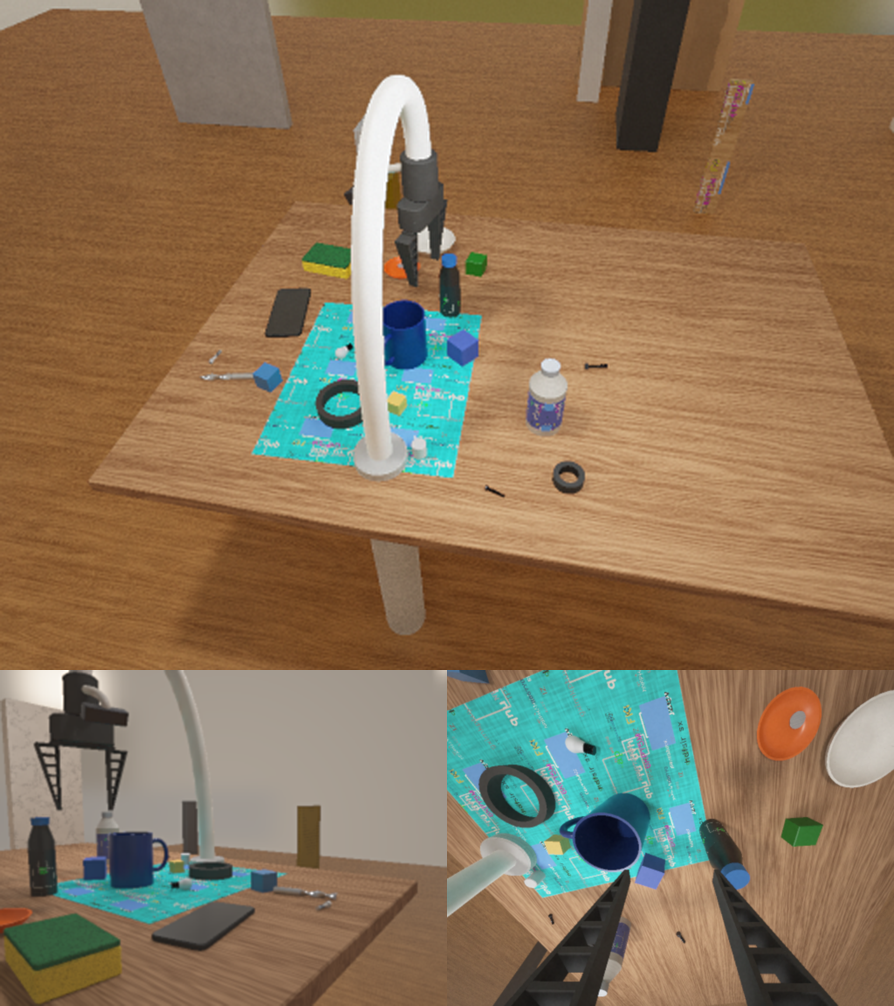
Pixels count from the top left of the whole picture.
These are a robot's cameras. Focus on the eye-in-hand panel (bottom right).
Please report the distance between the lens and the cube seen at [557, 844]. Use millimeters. It's 298 mm away.
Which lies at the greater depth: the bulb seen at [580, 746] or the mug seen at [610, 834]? The mug is further.
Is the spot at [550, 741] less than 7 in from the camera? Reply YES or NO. NO.
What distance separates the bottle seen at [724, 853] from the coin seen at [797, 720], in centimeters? That's roughly 21.2 cm.
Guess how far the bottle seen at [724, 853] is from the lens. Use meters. That's 0.211 m.
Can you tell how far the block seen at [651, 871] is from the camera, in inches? The block seen at [651, 871] sits about 12.0 in away.
